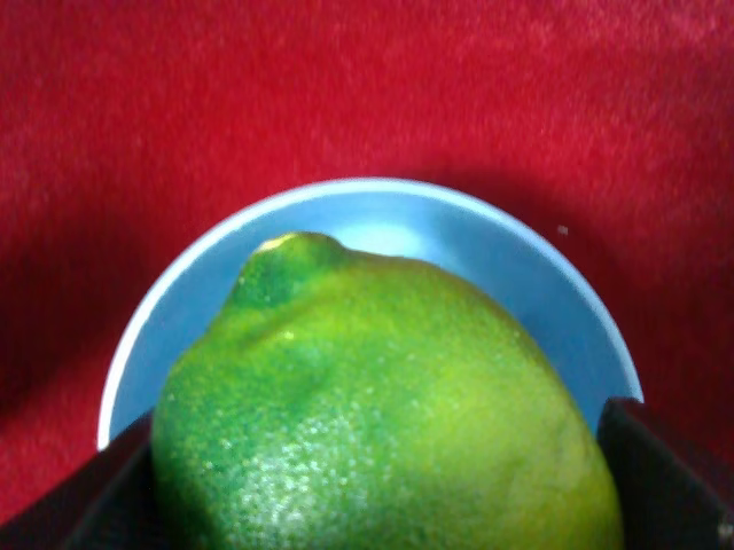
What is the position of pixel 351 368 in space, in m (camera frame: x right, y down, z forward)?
(-0.003, 0.011, 0.082)

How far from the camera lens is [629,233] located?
0.193 meters

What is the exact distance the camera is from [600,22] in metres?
0.191

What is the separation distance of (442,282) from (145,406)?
8.8cm

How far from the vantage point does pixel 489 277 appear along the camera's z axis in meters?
0.173

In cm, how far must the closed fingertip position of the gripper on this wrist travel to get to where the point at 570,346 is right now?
5.4

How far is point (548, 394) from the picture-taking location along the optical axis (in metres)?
0.089

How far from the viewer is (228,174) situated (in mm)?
195

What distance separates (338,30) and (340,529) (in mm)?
150

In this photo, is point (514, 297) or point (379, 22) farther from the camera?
point (379, 22)

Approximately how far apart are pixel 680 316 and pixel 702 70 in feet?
0.221

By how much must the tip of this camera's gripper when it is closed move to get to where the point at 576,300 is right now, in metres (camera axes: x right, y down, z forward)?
(0.038, -0.026, 0.018)

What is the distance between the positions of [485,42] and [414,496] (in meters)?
0.146

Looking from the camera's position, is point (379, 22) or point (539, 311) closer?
point (539, 311)

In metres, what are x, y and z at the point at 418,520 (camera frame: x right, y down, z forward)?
(0.005, 0.027, 0.079)

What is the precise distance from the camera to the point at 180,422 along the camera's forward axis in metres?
0.087

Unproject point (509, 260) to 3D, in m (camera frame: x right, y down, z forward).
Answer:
(0.030, -0.004, 0.155)

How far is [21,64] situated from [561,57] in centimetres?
14.9

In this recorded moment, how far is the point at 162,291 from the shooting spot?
141mm

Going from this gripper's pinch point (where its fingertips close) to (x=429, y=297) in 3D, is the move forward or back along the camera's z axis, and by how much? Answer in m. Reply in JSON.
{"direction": "back", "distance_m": 0.033}

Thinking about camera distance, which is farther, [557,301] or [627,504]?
[557,301]

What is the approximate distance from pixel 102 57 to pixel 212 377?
14.2cm

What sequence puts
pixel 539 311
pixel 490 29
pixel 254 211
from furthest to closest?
pixel 490 29 > pixel 539 311 > pixel 254 211

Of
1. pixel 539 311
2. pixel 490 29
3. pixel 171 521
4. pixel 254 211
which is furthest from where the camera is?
pixel 490 29

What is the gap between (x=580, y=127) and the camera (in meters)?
0.192

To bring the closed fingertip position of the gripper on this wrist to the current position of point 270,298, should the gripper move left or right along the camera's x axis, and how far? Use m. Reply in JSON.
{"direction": "left", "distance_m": 0.017}

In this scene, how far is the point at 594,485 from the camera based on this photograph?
0.288ft
